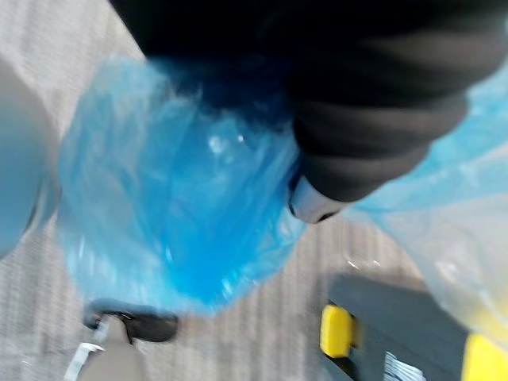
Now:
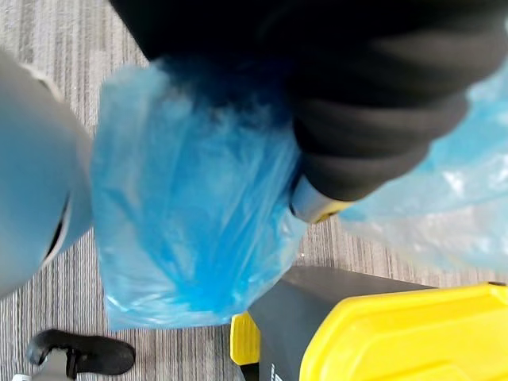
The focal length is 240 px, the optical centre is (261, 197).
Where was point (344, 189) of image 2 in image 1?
on the gripper
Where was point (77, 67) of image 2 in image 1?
hidden
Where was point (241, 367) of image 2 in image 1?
[333, 360]
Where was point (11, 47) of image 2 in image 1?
hidden
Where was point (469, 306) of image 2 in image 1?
out of view
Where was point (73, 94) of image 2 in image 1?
hidden
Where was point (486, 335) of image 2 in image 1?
out of view
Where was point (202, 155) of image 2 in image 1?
moved
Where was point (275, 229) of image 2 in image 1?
moved
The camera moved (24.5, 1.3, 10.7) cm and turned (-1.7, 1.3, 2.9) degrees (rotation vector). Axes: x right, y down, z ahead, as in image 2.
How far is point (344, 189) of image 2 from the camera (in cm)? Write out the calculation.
In image 1: it moves with the camera, so can't triangulate
Estimated depth ≈ 7.1 cm
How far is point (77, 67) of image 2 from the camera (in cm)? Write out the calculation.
In image 1: hidden, so can't triangulate
Estimated depth ≈ 49.4 cm
